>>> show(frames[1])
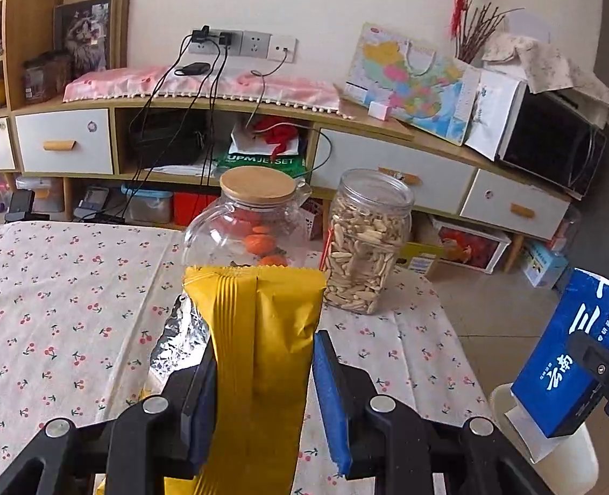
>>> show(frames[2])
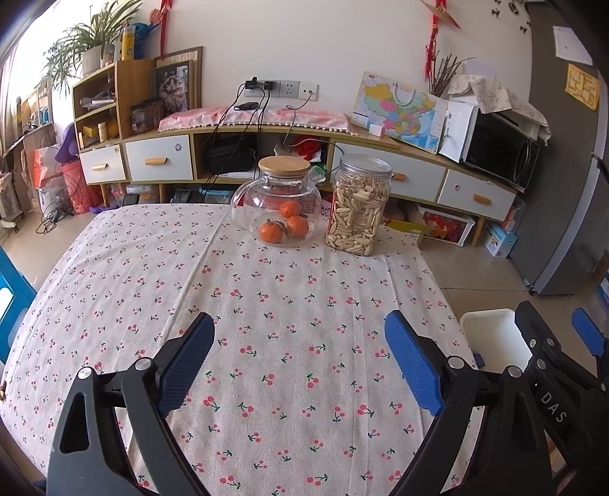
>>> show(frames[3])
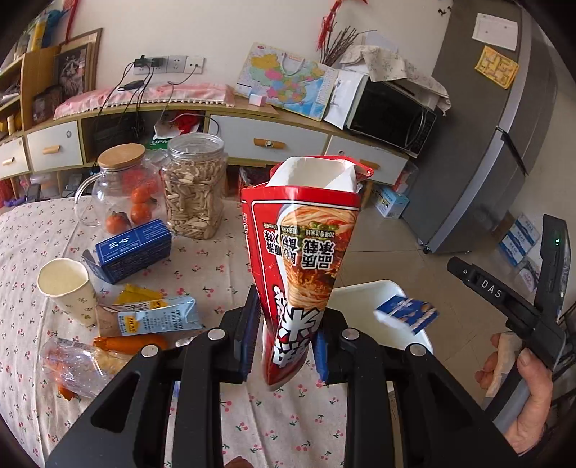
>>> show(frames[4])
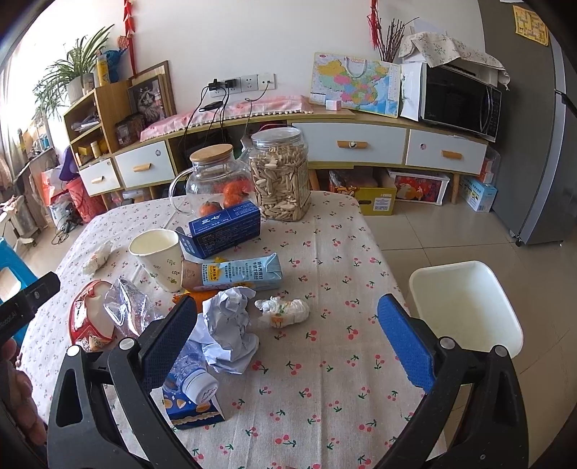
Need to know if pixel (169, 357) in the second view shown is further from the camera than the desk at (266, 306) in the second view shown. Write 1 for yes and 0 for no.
0
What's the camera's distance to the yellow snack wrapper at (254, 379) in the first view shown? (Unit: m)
0.103 meters.
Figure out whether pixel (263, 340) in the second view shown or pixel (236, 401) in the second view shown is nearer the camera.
It's pixel (236, 401) in the second view shown.
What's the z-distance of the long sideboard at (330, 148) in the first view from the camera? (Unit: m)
About 0.834 meters from the camera.
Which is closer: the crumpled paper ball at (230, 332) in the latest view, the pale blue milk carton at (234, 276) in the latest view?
The crumpled paper ball is closer to the camera.
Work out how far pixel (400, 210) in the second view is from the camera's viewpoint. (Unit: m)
Its depth is about 1.081 meters.
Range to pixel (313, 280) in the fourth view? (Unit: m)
About 0.292 meters.
